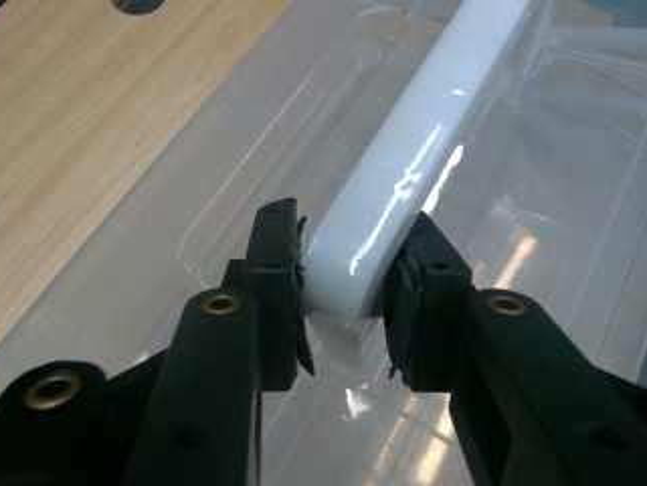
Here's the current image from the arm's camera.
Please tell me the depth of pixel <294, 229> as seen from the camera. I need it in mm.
Approx. 100 mm.
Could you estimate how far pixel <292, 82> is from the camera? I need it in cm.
Approx. 37.9 cm.
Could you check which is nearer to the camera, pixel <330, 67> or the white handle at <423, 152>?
The white handle at <423, 152>.
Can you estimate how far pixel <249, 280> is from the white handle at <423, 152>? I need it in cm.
Approx. 4.9 cm.
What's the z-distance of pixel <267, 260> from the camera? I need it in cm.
Approx. 8.5 cm.
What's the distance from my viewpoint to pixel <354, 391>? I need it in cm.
Approx. 30.4 cm.
